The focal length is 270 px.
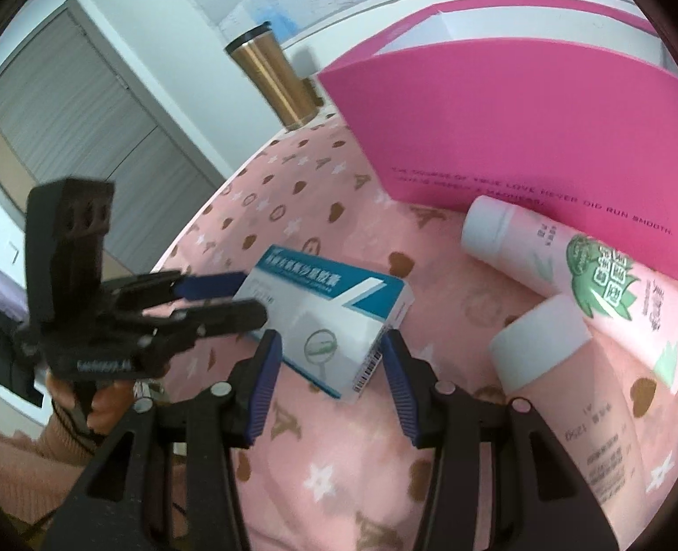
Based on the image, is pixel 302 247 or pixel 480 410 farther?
pixel 302 247

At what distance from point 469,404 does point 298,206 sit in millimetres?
210

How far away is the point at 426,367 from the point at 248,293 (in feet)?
0.397

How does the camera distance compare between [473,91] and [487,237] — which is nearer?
[473,91]

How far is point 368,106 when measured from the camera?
119mm

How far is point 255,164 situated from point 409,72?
323 mm

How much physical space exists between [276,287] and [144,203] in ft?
4.218

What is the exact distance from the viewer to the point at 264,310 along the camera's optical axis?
136 millimetres

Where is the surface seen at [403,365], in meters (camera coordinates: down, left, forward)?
(0.031, -0.022, 0.087)

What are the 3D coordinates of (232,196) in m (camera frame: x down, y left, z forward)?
(-0.106, 0.144, 0.333)

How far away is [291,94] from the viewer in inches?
13.90

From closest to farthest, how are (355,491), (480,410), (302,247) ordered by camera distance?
(480,410), (355,491), (302,247)

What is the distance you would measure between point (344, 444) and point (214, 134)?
4.104 feet

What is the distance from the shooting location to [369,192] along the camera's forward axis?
0.648 ft

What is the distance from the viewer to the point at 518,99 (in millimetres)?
67

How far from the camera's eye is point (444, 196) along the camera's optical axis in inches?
5.77

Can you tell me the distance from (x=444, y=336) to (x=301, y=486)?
0.098 metres

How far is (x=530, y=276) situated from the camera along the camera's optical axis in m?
0.093

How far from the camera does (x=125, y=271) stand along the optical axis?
1.021 metres

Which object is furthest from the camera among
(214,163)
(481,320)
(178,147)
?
(214,163)

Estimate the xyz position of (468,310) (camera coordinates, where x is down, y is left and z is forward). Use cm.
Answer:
(1.6, -6.1, 11.5)

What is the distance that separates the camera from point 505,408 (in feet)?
0.211

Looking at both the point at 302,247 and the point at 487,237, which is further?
the point at 302,247
